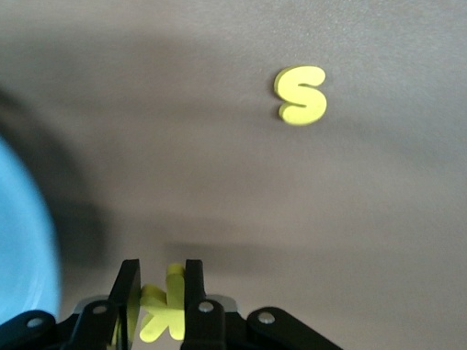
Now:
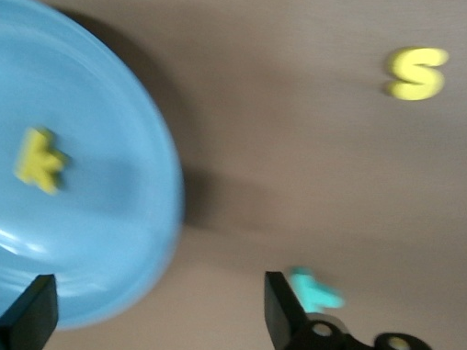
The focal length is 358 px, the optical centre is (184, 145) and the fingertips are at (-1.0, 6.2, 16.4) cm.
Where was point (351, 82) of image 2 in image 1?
[235, 108]
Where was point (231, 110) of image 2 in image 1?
[108, 146]
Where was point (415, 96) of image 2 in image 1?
[303, 120]
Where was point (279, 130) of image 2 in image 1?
[166, 165]
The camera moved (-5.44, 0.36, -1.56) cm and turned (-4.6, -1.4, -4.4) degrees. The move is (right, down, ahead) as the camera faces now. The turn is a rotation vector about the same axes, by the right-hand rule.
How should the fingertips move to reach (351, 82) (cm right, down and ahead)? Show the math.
In image 1: (235, 108)
Lens distortion: small
With the camera's turn undone = (235, 108) rotated by (4.6, 1.4, 4.4) degrees = (248, 83)
Shift in x = 248 - 351 = -103 px
Pixels from centre = 248 - 184 = 64 px
Depth = (focal length * move right - pixels from centre * move ahead) / shift = (358 * (-5.44) - 64 * (-1.56)) / (-103) = (-1947.52 - (-99.84)) / (-103) = -1847.68 / (-103) = 17.9 cm
Right of the camera = (x - centre x) * depth / focal length = (351 - 184) * 17.9 / 358 = 8.3 cm
Down from the camera = (y - centre y) * depth / focal length = (82 - 145) * 17.9 / 358 = -3.1 cm
Offset = (right, down, depth) - fingertips = (8.3, -3.1, 17.9) - (-1.0, 6.2, 16.4) = (9.3, -9.3, 1.5) cm
Is that point where the fingertips would close? no
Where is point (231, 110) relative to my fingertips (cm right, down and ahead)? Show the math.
In image 1: (108, 146)
Lens distortion: small
With the camera's turn undone = (108, 146) rotated by (4.6, 1.4, 4.4) degrees = (118, 112)
Shift in x = 118 - 231 = -113 px
Pixels from centre = 118 - 184 = -66 px
Depth = (focal length * move right - pixels from centre * move ahead) / shift = (358 * (-5.44) - (-66) * (-1.56)) / (-113) = (-1947.52 - 102.96) / (-113) = -2050.48 / (-113) = 18.1 cm
Right of the camera = (x - centre x) * depth / focal length = (231 - 184) * 18.1 / 358 = 2.4 cm
Down from the camera = (y - centre y) * depth / focal length = (110 - 145) * 18.1 / 358 = -1.8 cm
Offset = (right, down, depth) - fingertips = (2.4, -1.8, 18.1) - (-1.0, 6.2, 16.4) = (3.4, -8.0, 1.7) cm
Is that point where the fingertips would close? no
